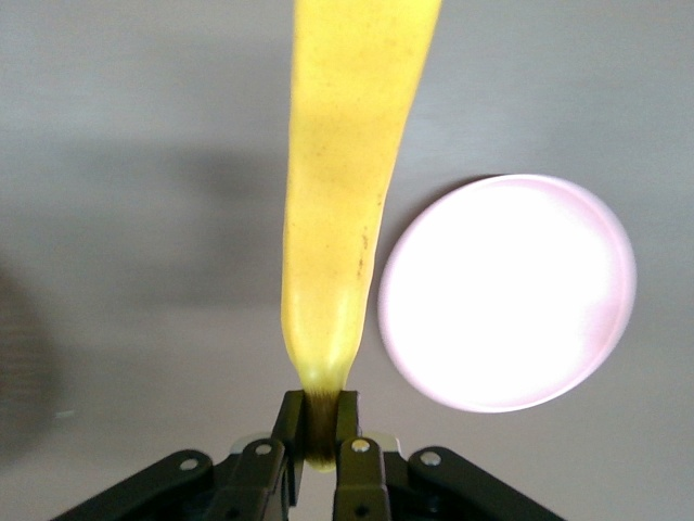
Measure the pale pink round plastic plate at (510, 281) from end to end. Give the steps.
True span ≈ 20.4 cm
Endpoints: (380, 293), (633, 293)
Span in the image = 633 − 380 = 253 px
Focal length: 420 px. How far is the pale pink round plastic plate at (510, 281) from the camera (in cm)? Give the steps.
Depth = focal length × true span ÷ span in the image = 420 × 20.4 ÷ 253 = 33.9 cm
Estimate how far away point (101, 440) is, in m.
0.38
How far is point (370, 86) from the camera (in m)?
0.13
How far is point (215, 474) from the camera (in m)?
0.11
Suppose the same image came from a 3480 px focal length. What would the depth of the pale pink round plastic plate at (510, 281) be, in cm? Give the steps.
Depth = focal length × true span ÷ span in the image = 3480 × 20.4 ÷ 253 = 280.6 cm
